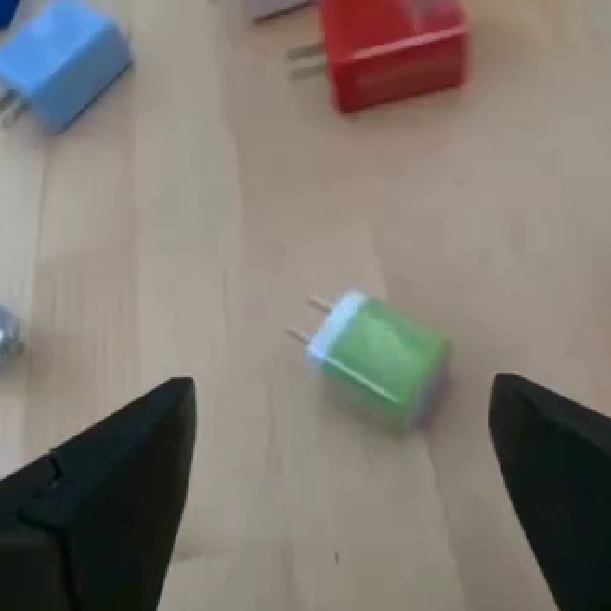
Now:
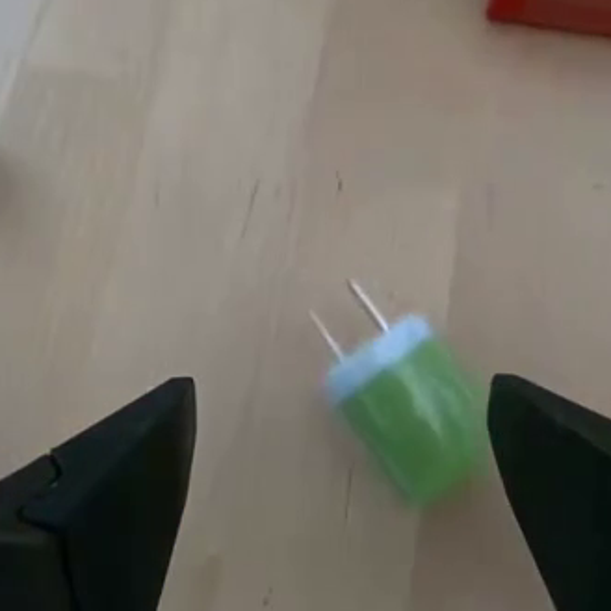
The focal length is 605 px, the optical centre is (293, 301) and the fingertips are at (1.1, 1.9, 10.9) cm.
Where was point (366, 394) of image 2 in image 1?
[335, 355]
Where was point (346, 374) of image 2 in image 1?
[316, 347]
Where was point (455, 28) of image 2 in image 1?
[322, 128]
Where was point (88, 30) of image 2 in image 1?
[75, 223]
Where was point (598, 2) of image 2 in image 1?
[402, 75]
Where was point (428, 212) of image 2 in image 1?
[346, 240]
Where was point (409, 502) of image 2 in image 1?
[406, 432]
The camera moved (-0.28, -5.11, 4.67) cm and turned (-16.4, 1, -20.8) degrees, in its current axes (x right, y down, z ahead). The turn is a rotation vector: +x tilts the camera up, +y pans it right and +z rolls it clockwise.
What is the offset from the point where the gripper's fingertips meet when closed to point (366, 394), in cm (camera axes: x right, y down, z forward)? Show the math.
Match in image 1: (335, 355)
Lens distortion: small
Without the rotation = (335, 355) rotated by (16.4, -1, 20.8) degrees = (334, 194)
Shift in y = 194 - 394 = -200 px
Pixels from centre = 194 - 301 = -107 px
Depth = (focal length * move down - pixels from centre * move ahead) / shift = (605 * (-5.11) - (-107) * 4.67) / (-200) = (-3091.55 - (-499.69)) / (-200) = -2591.86 / (-200) = 13.0 cm
Right of the camera = (x - centre x) * depth / focal length = (366 - 293) * 13.0 / 605 = 1.6 cm
Down from the camera = (y - centre y) * depth / focal length = (394 - 301) * 13.0 / 605 = 2.0 cm
Offset = (right, down, depth) - fingertips = (1.6, 2.0, 13.0) - (1.1, 1.9, 10.9) = (0.5, 0.1, 2.1) cm
Between the fingers? no
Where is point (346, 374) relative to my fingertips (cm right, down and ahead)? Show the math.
Match in image 1: (316, 347)
Lens distortion: small
Without the rotation = (316, 347) rotated by (16.4, -1, 20.8) degrees = (319, 179)
Shift in y = 179 - 374 = -195 px
Pixels from centre = 179 - 301 = -122 px
Depth = (focal length * move down - pixels from centre * move ahead) / shift = (605 * (-5.11) - (-122) * 4.67) / (-195) = (-3091.55 - (-569.74)) / (-195) = -2521.81 / (-195) = 12.9 cm
Right of the camera = (x - centre x) * depth / focal length = (346 - 293) * 12.9 / 605 = 1.1 cm
Down from the camera = (y - centre y) * depth / focal length = (374 - 301) * 12.9 / 605 = 1.6 cm
Offset = (right, down, depth) - fingertips = (1.1, 1.6, 12.9) - (1.1, 1.9, 10.9) = (0.0, -0.3, 2.0) cm
Between the fingers? no
